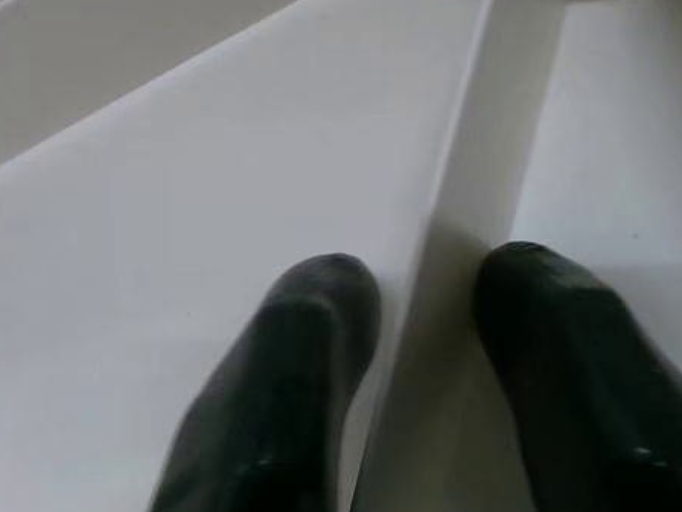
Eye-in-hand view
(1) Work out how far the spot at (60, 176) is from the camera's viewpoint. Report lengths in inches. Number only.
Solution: 6.7
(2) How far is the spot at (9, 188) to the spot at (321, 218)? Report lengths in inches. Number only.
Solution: 4.2
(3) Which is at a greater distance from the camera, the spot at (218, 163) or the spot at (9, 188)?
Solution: spot at (9, 188)
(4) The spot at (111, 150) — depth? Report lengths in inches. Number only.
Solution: 6.4
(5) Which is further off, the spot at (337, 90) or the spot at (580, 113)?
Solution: spot at (337, 90)
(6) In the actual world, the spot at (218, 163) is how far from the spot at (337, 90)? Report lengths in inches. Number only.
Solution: 1.3
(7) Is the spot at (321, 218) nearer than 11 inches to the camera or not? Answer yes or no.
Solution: Yes.
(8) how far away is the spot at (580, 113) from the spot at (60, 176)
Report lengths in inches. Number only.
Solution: 5.3
